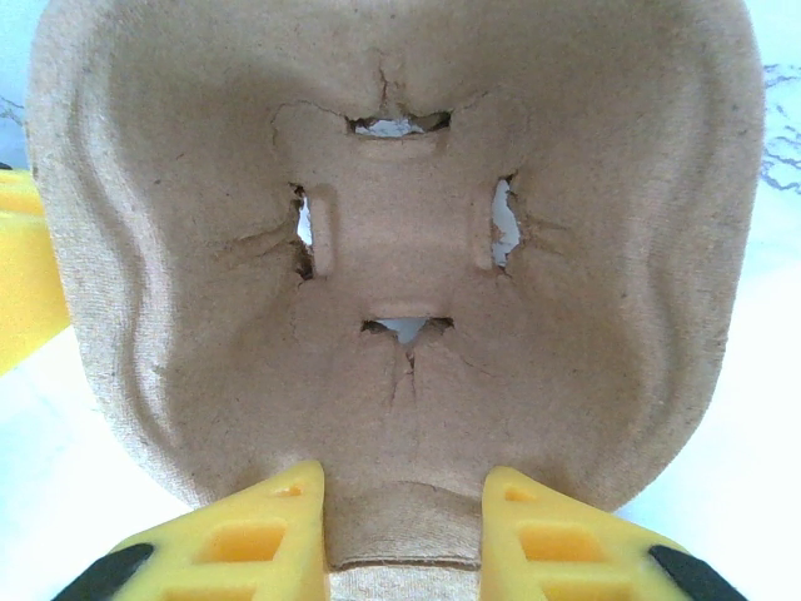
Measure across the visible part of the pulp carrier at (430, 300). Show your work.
Real span ~ 10.2 cm
Edges: (69, 300), (732, 300)
Span in the image = 732 - 69 = 663 px
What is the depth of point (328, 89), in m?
0.093
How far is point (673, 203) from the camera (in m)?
0.070
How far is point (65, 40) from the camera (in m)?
0.066
